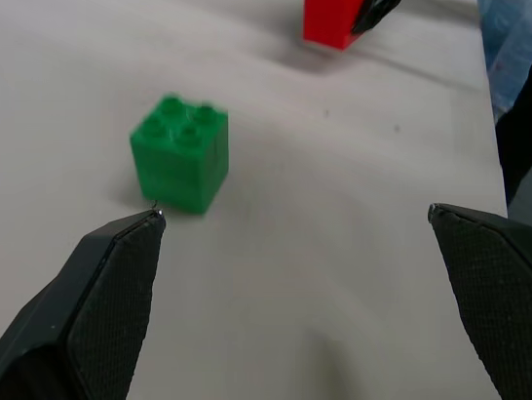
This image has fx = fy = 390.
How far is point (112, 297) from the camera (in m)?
0.068
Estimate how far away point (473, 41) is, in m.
0.335
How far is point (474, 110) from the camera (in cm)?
26.8
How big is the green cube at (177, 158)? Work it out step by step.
Physical size ≈ 4.9 cm
Edges: (161, 203), (197, 104)
Size in pixels = √((197 - 161)² + (203 - 104)²) = 105 px
